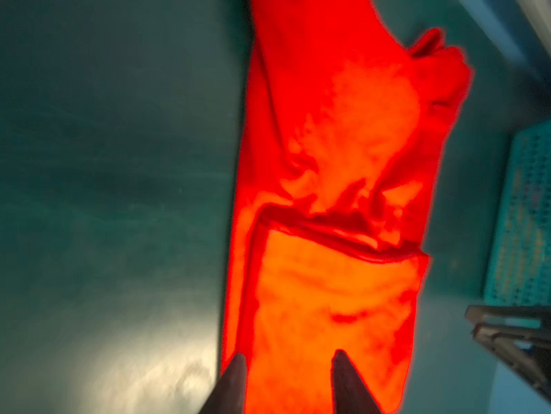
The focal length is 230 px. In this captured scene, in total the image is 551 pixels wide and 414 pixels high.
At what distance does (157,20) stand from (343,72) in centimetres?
12.1

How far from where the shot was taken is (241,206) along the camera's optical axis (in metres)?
0.164

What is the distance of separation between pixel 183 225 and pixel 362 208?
0.145 m

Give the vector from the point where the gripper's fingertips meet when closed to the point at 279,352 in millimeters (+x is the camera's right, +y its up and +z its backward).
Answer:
(-1, -55, -89)

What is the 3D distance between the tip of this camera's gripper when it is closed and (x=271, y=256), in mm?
80

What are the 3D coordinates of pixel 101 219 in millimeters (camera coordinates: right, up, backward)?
(-95, -7, -134)

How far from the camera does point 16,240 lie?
4.73 inches

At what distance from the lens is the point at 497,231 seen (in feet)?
1.197

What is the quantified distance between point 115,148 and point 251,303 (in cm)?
12.4

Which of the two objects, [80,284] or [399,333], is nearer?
[80,284]

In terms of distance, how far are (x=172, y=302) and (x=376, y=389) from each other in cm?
22.0

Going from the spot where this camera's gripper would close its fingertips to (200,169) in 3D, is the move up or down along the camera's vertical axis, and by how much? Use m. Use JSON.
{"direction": "up", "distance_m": 0.075}

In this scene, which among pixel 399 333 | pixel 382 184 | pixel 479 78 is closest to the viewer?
pixel 382 184

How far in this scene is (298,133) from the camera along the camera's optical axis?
16.6 cm

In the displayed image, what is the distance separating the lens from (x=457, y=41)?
26.1cm

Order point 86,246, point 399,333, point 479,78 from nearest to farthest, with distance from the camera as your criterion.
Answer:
point 86,246 → point 399,333 → point 479,78

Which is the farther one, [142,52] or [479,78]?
[479,78]

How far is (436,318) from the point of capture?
1.054ft

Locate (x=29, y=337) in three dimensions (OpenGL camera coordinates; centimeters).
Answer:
(-12.6, -6.3, -12.6)

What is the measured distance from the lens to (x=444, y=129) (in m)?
0.227

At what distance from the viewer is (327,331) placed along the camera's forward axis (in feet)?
0.649

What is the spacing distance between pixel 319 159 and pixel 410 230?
0.138m

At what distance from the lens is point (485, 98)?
1.007 feet

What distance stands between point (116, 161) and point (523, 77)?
559 mm

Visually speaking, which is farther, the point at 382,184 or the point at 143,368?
the point at 382,184

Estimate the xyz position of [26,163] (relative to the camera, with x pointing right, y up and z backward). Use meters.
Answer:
(-0.118, 0.020, -0.119)

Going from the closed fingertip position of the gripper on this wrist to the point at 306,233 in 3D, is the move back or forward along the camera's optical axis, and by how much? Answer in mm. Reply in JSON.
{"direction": "forward", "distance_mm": 83}
